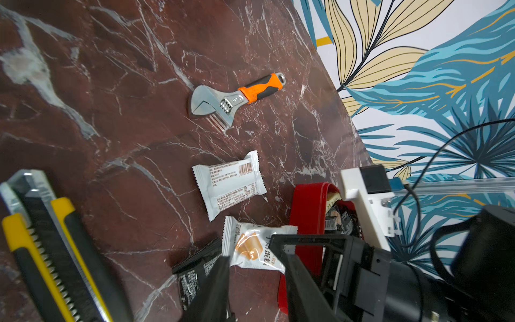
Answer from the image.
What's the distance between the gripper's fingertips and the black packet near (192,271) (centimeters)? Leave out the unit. 10.5
